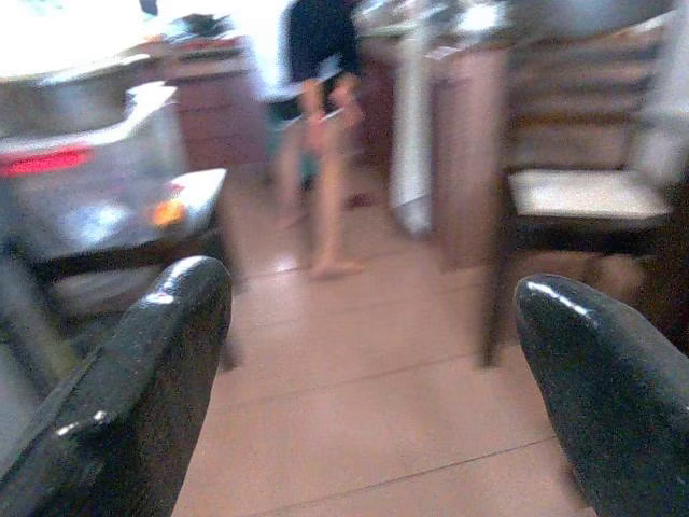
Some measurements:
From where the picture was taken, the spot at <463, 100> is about 117.1 centimeters away.
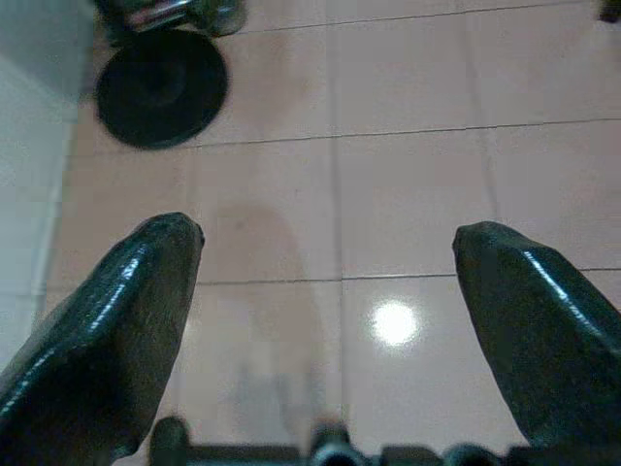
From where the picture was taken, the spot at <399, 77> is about 84.3 centimeters away.
